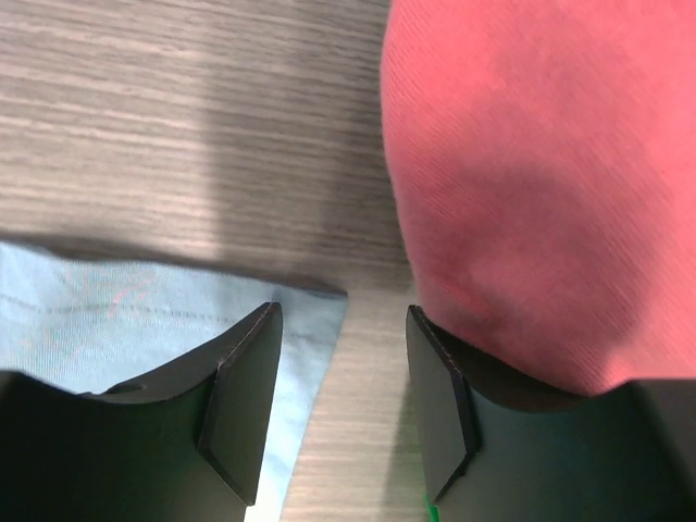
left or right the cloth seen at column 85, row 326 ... left
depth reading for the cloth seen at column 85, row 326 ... 15.1 centimetres
